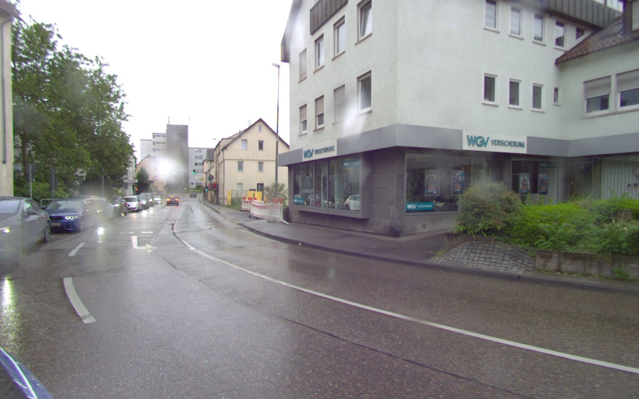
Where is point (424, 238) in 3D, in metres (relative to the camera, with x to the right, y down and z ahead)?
(3.33, 1.21, 11.59)

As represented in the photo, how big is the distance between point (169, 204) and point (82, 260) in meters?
48.1

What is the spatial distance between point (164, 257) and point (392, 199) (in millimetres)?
7268

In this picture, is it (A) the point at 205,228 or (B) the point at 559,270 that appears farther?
(A) the point at 205,228

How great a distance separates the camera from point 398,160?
12005 mm

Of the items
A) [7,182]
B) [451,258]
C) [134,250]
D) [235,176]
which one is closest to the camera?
[451,258]

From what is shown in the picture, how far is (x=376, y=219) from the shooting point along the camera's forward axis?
514 inches

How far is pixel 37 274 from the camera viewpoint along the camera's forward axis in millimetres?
6914

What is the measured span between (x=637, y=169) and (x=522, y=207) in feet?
29.9

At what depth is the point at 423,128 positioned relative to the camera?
11468 mm

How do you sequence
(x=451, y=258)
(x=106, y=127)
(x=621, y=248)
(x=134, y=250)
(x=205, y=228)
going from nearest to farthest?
(x=621, y=248) < (x=451, y=258) < (x=134, y=250) < (x=205, y=228) < (x=106, y=127)

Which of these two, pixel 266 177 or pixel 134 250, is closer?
pixel 134 250

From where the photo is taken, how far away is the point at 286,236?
14252 millimetres

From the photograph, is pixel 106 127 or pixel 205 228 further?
pixel 106 127

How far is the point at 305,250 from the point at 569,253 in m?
6.71

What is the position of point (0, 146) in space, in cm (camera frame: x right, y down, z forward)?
(-1775, -286, 1953)

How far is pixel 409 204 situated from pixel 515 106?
6.66 meters

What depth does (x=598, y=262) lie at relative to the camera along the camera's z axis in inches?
272

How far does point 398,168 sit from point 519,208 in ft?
14.1

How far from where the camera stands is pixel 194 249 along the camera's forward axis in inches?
432

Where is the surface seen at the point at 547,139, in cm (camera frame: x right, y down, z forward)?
(889, -228, 1434)

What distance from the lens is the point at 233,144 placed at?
47863mm

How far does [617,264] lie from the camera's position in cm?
673
